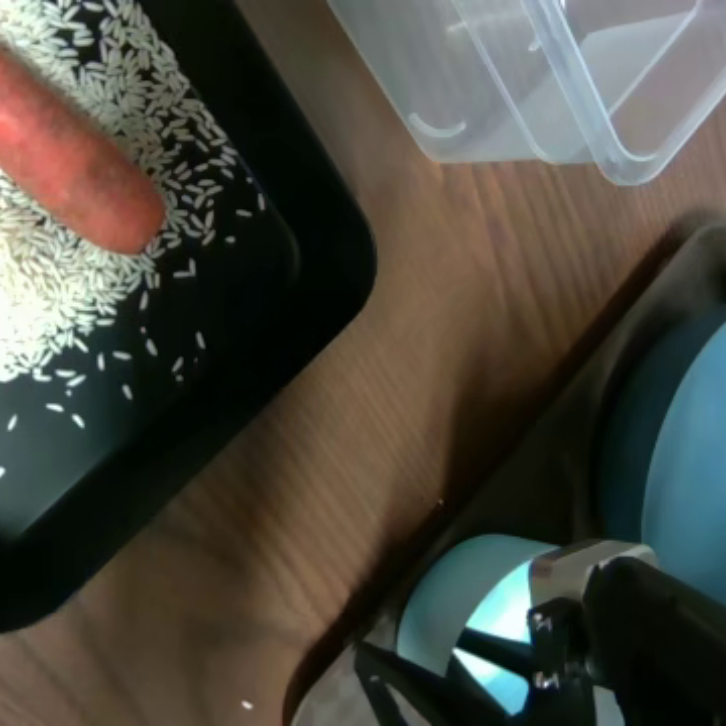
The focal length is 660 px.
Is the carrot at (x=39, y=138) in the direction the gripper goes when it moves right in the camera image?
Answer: No
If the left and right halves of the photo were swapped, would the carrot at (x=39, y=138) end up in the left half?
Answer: No
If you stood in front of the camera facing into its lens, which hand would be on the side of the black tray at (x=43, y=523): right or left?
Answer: Right
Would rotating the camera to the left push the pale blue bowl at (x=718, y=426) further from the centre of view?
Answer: Yes
